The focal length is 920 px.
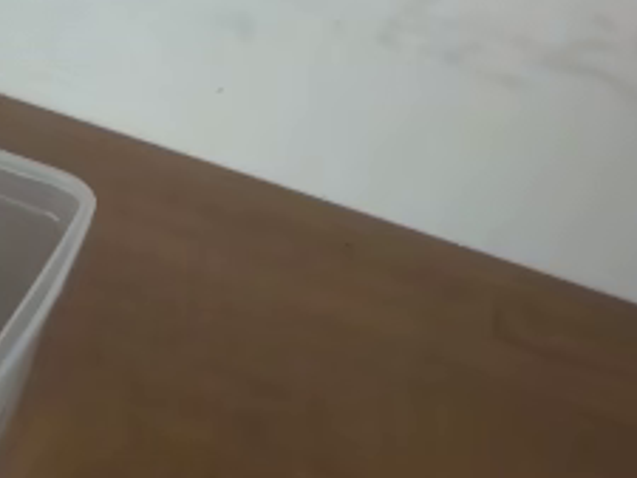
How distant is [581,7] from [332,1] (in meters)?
0.143

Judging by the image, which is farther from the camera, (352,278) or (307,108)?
(307,108)

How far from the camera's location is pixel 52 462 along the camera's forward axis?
0.342 metres

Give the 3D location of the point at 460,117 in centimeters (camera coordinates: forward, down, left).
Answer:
(62.3, -7.8, -8.5)

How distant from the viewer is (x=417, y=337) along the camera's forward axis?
20.61 inches

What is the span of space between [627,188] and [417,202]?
0.409 feet

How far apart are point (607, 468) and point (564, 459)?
0.84 inches

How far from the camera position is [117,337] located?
1.392 ft

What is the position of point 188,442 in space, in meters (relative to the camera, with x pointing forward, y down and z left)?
(0.381, 0.084, 0.054)

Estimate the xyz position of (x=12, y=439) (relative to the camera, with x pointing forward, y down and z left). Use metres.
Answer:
(0.344, 0.079, 0.118)

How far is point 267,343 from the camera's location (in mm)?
465

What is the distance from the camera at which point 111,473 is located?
13.77 inches

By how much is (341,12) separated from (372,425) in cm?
27.8

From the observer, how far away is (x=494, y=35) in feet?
1.971

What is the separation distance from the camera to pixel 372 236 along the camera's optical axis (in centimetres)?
61.8

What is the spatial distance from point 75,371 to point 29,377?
0.87 inches

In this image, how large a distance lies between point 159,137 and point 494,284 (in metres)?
0.237

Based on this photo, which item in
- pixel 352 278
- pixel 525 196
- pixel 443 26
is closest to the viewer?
pixel 352 278

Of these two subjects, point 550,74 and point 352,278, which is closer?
point 352,278

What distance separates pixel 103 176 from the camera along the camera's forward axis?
562 mm

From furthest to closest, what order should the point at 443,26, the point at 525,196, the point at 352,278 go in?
the point at 525,196
the point at 443,26
the point at 352,278

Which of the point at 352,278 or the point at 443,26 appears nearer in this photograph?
the point at 352,278

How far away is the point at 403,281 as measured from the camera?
576 mm
